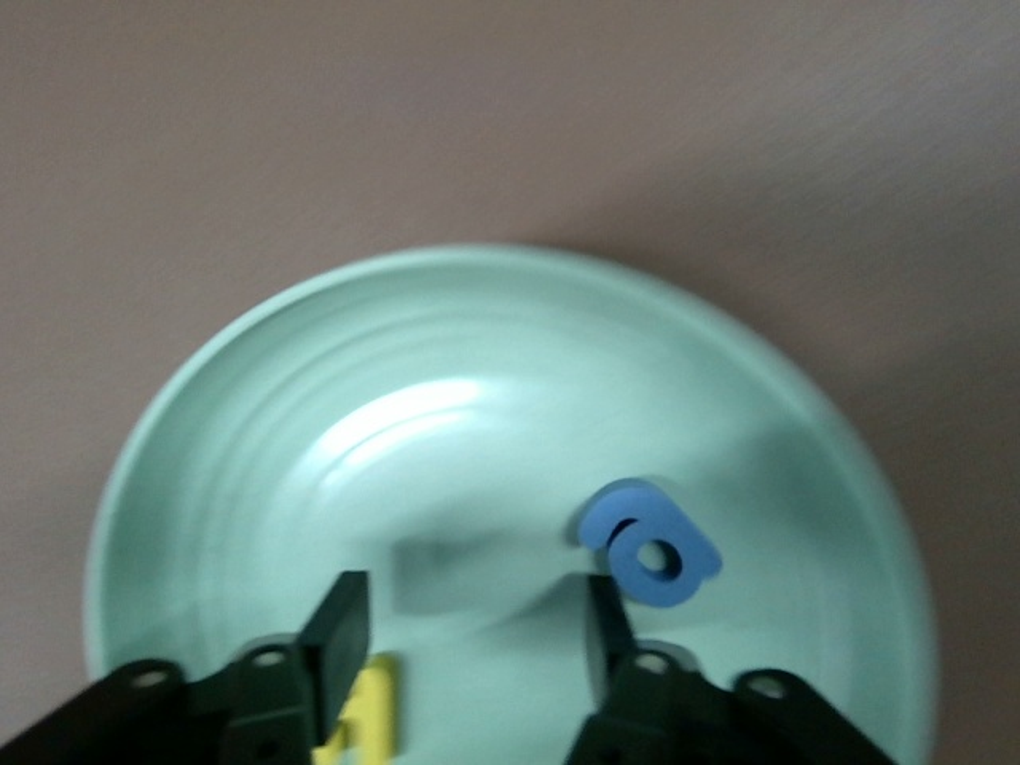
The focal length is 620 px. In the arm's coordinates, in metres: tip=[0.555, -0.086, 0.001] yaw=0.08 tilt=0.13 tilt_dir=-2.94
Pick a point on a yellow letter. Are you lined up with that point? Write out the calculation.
Yellow letter: at (370, 711)
Going straight down, the gripper lands at: (479, 615)
Gap right in the picture ≈ -0.030 m
Gap up in the picture ≈ -0.027 m
Picture right, in the arm's axes = (cos(yaw), sin(yaw)) = (cos(0.08), sin(0.08)) = (0.997, 0.080)
Picture up, in the arm's axes = (-sin(yaw), cos(yaw)) = (-0.080, 0.997)
Move = gap right × picture right + gap up × picture up = -0.030 × (0.997, 0.080) + (-0.027) × (-0.080, 0.997) = (-0.028, -0.029) m
Target = tip + move = (0.555, -0.086) + (-0.028, -0.029) = (0.527, -0.115) m
Distance to move = √((-0.028)² + (-0.029)²) = 0.040 m
Lined up (within 0.02 m)? 0.040 ≥ 0.02, so no
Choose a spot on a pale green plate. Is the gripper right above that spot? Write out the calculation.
Pale green plate: at (480, 335)
Going straight down, the gripper lands at: (479, 615)
Gap right in the picture ≈ 0.003 m
Gap up in the picture ≈ 0.076 m
Picture right, in the arm's axes = (cos(yaw), sin(yaw)) = (cos(0.08), sin(0.08)) = (0.997, 0.080)
Picture up, in the arm's axes = (-sin(yaw), cos(yaw)) = (-0.080, 0.997)
Move = gap right × picture right + gap up × picture up = 0.003 × (0.997, 0.080) + 0.076 × (-0.080, 0.997) = (-0.003, 0.076) m
Target = tip + move = (0.555, -0.086) + (-0.003, 0.076) = (0.552, -0.010) m
Distance to move = √((-0.003)² + 0.076²) = 0.076 m
Lined up (within 0.02 m)? 0.076 ≥ 0.02, so no
